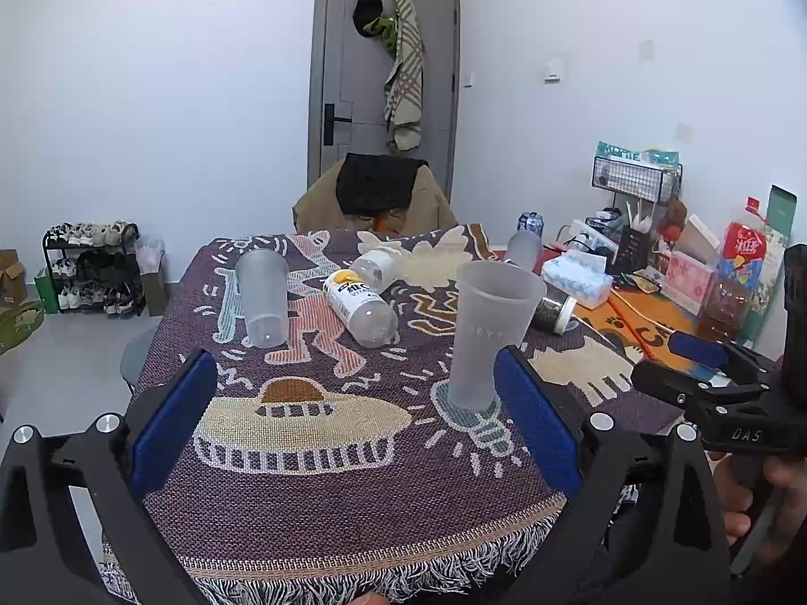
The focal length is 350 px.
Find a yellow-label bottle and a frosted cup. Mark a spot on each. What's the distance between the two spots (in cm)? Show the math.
Yellow-label bottle: at (360, 307), depth ≈ 44.7 cm
Frosted cup: at (262, 307), depth ≈ 44.6 cm
Offset in the image plane ≈ 12.9 cm
Depth offset = 44.7 − 44.6 = 0.1 cm
Distance = √(offset in the image plane² + depth offset²) = √(12.9² + 0.1²) = 12.9 cm
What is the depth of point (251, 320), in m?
0.423
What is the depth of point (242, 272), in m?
0.515
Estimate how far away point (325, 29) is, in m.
1.665
